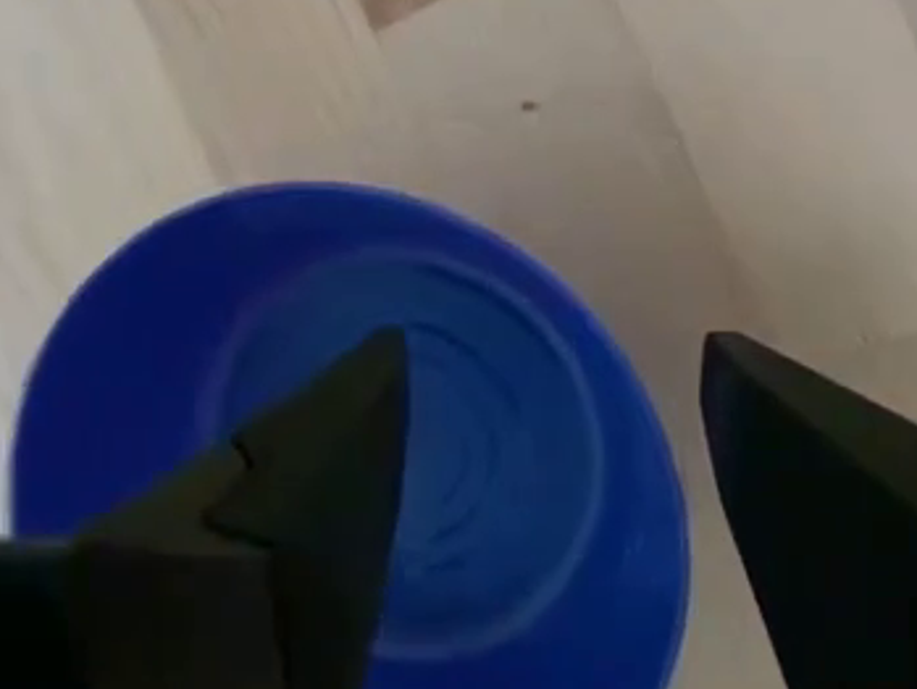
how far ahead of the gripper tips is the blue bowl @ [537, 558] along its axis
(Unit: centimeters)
Approximately 4.4 cm.
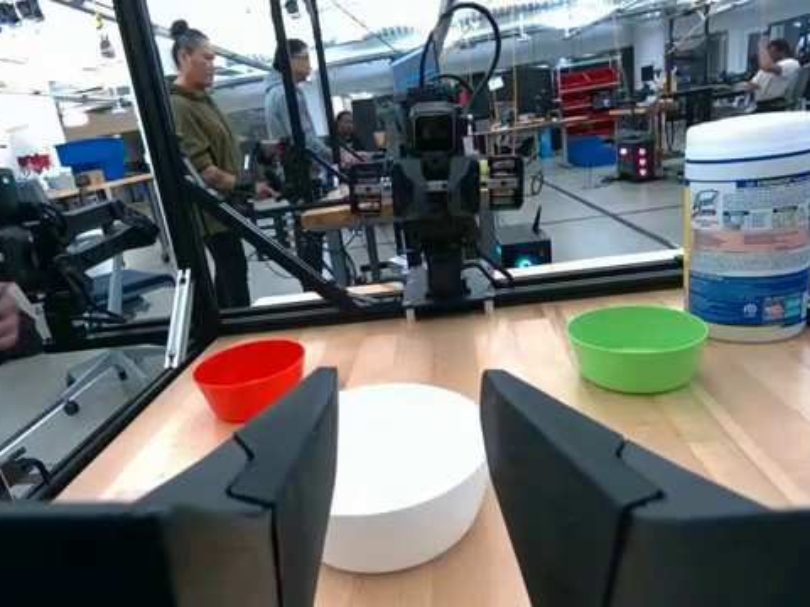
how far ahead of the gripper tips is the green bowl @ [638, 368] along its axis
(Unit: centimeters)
Approximately 32.5 cm.
